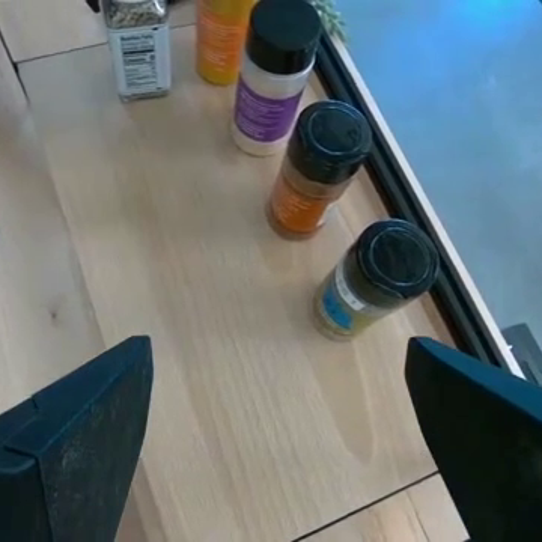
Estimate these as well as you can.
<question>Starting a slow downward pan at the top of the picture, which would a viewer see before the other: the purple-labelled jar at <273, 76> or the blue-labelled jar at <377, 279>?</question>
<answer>The purple-labelled jar.</answer>
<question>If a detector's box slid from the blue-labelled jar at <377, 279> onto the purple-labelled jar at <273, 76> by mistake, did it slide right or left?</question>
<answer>Left.</answer>
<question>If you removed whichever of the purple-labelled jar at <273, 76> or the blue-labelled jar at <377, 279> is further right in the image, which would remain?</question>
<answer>The purple-labelled jar.</answer>
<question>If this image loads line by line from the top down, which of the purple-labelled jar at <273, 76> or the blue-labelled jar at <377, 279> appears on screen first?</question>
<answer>The purple-labelled jar.</answer>
